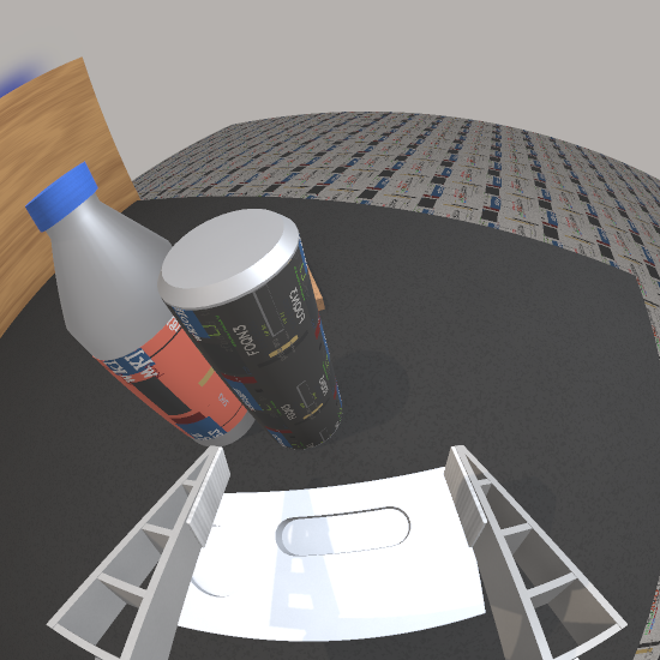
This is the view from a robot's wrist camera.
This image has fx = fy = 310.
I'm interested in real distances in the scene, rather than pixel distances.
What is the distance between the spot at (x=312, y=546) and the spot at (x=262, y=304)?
Roughly 0.133m
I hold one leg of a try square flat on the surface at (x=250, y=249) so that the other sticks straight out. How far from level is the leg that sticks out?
Roughly 90°
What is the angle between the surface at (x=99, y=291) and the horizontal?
Roughly 62°
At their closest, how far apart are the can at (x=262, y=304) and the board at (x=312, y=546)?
Roughly 0.028m
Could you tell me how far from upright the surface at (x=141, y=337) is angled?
Roughly 0°
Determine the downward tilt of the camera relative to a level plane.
Roughly 49°
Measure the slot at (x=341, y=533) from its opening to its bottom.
Roughly 0.012m
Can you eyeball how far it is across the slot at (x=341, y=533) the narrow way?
Roughly 0.022m
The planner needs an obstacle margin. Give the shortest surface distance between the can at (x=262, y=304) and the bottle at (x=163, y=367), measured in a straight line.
Roughly 0.006m
